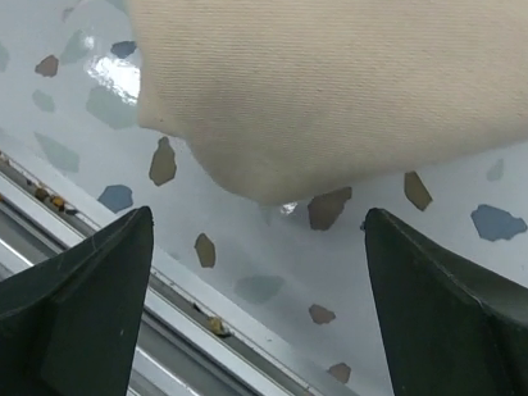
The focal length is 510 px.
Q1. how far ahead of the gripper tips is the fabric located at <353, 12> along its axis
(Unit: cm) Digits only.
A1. 1.3

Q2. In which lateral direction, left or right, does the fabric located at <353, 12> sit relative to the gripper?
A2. right

